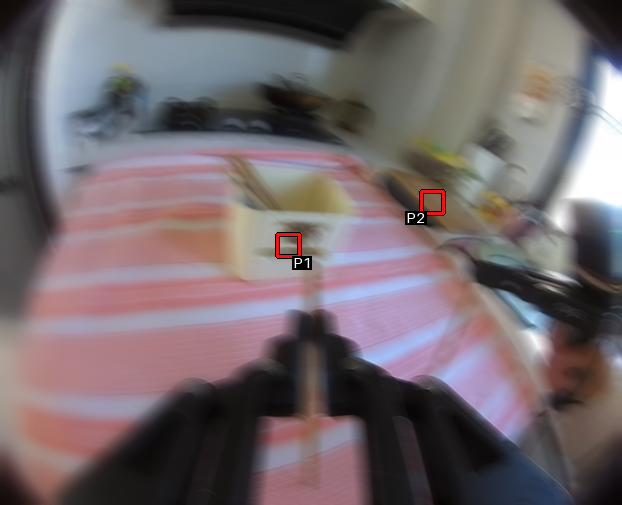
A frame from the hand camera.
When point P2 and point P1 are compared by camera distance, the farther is point P2.
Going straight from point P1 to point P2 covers 0.499 metres.
